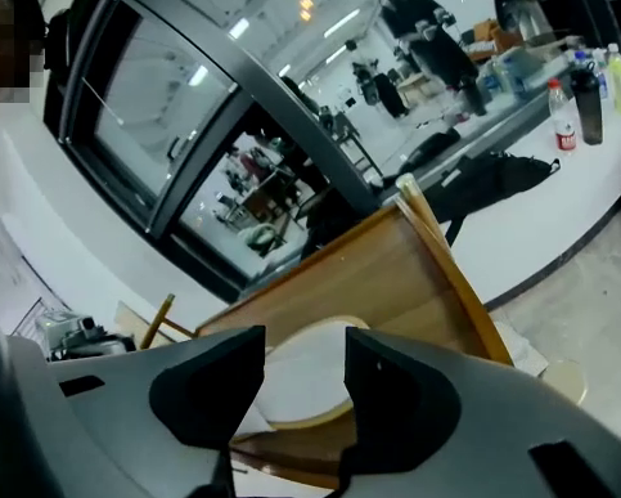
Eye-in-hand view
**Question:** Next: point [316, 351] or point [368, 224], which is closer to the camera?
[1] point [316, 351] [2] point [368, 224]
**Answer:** [1]

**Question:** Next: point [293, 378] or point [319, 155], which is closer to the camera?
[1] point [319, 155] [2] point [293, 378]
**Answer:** [2]

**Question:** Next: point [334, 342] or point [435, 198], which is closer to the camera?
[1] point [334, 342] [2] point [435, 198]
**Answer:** [1]

